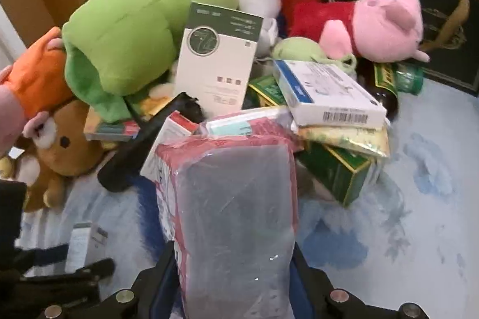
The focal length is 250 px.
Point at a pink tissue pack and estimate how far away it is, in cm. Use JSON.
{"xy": [233, 229], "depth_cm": 9.4}
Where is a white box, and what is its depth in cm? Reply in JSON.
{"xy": [86, 241], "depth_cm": 22.1}
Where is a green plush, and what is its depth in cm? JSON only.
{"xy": [139, 36], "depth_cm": 20.7}
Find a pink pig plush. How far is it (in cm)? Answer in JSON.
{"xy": [381, 23], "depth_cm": 19.3}
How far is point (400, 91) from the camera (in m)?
0.28
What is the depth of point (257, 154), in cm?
9.3
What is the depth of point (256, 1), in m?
0.26
